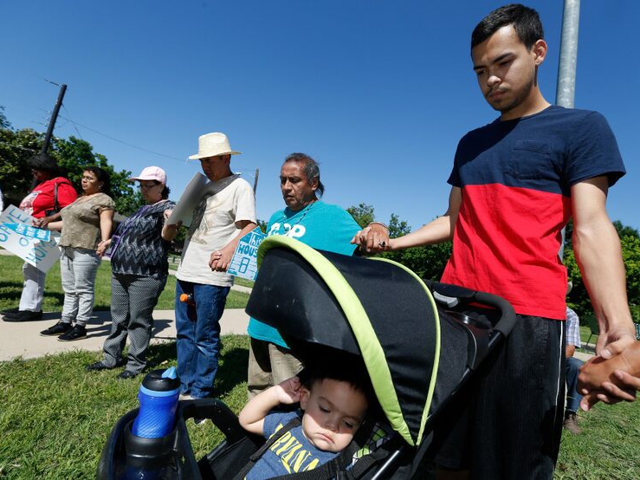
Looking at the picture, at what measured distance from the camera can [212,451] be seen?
5.48 ft

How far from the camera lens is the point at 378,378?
48.6 inches

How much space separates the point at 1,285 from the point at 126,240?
6.49m

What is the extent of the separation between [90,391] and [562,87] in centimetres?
498

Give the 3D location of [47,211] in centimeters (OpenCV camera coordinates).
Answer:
(-394, -40, 544)

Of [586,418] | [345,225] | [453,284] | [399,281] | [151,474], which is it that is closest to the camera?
[151,474]

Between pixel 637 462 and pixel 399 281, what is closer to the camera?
pixel 399 281

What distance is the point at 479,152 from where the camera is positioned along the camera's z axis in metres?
1.85

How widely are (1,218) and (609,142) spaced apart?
658 cm

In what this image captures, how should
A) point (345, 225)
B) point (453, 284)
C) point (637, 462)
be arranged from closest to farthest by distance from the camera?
point (453, 284) < point (345, 225) < point (637, 462)

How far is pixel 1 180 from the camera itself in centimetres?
3252

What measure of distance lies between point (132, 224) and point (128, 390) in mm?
1664

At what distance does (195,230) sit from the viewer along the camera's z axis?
3.69 metres

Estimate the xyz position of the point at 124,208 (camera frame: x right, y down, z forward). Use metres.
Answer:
(-20.35, -3.27, 39.02)

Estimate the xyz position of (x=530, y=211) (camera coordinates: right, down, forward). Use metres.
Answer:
(0.92, -0.12, 1.59)

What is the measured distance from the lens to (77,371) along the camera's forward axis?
13.3ft

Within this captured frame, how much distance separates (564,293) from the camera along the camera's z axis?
158 cm

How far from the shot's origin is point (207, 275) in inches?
136

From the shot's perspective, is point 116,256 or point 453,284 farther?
point 116,256

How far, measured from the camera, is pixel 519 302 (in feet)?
5.23

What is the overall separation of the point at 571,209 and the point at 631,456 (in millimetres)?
3657

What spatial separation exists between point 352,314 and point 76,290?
5203mm
